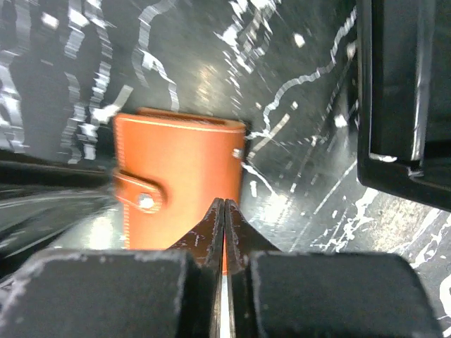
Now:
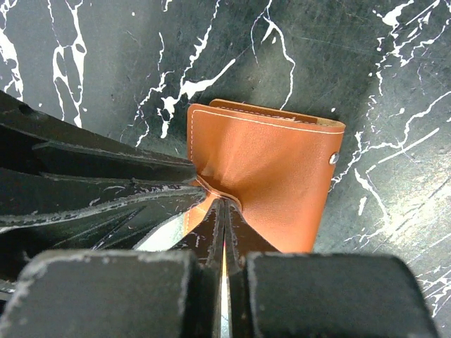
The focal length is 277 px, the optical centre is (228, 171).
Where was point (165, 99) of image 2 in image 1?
[81, 126]
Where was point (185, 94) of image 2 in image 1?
[96, 119]
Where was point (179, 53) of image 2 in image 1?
[85, 87]
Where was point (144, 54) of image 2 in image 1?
[59, 92]
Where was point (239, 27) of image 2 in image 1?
[123, 59]
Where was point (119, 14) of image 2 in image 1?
[33, 62]
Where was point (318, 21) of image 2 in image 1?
[180, 47]
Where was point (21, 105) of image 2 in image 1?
moved
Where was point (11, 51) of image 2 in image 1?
out of view
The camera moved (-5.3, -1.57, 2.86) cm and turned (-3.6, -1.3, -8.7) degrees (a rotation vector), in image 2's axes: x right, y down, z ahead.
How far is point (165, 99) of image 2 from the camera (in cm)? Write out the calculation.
In image 1: (81, 126)
Lens distortion: small
With the camera's turn undone = (81, 126) rotated by (3.6, 1.3, 8.7) degrees = (97, 87)
Shift in x = 97 − 165 = -68 px
Pixels from centre = 97 − 228 = -131 px
Depth = (focal length × move right − pixels from centre × move ahead) ÷ shift = (277 × (-5.3) − (-131) × 2.86) ÷ (-68) = (-1468.1 − (-374.66)) ÷ (-68) = -1093.44 ÷ (-68) = 16.1 cm
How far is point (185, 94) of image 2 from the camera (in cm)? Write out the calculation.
In image 1: (96, 119)
Lens distortion: small
With the camera's turn undone = (96, 119) rotated by (3.6, 1.3, 8.7) degrees = (112, 82)
Shift in x = 112 − 185 = -73 px
Pixels from centre = 112 − 228 = -116 px
Depth = (focal length × move right − pixels from centre × move ahead) ÷ shift = (277 × (-5.3) − (-116) × 2.86) ÷ (-73) = (-1468.1 − (-331.76)) ÷ (-73) = -1136.34 ÷ (-73) = 15.6 cm
